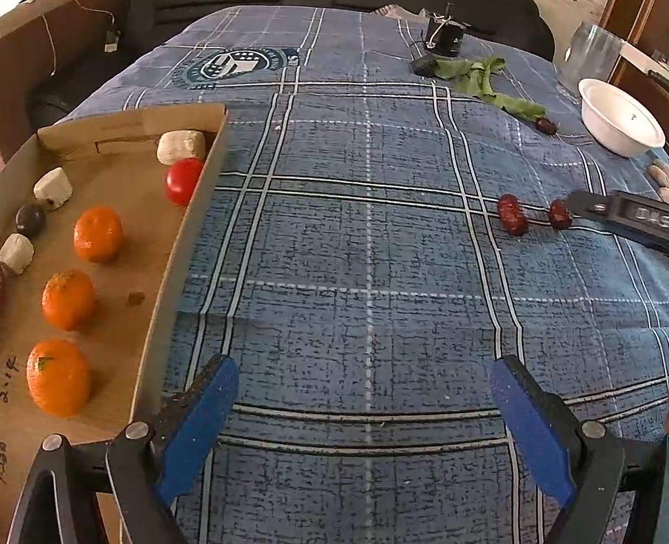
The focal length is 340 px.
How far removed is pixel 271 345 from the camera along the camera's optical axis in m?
0.162

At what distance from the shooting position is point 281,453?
13.2 cm

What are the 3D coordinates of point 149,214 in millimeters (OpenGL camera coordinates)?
(-120, 36, -195)

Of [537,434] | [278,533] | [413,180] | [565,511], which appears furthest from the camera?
[413,180]

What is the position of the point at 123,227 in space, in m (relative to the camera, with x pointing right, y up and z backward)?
(-0.136, 0.027, -0.188)

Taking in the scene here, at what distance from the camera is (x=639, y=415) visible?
0.455 feet

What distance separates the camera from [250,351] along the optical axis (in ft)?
0.523

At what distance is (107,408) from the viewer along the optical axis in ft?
0.409

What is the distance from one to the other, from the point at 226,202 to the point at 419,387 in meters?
0.162

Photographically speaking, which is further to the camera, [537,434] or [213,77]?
[213,77]

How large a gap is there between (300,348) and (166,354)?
0.212 feet

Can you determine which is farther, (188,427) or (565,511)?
(188,427)

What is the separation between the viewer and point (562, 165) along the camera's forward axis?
0.273m

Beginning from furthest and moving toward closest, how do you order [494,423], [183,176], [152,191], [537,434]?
[152,191] > [183,176] > [494,423] > [537,434]

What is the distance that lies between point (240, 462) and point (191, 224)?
0.118 m

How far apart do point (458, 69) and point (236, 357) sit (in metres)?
0.417

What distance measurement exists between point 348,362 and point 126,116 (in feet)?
0.799

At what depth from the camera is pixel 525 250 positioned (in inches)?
8.27

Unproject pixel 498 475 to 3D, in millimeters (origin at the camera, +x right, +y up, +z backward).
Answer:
(75, -98, -127)

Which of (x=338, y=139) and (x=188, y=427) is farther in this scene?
(x=338, y=139)

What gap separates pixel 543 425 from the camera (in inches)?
2.60

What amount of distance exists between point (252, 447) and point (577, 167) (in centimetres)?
35.9

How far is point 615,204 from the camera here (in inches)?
6.15
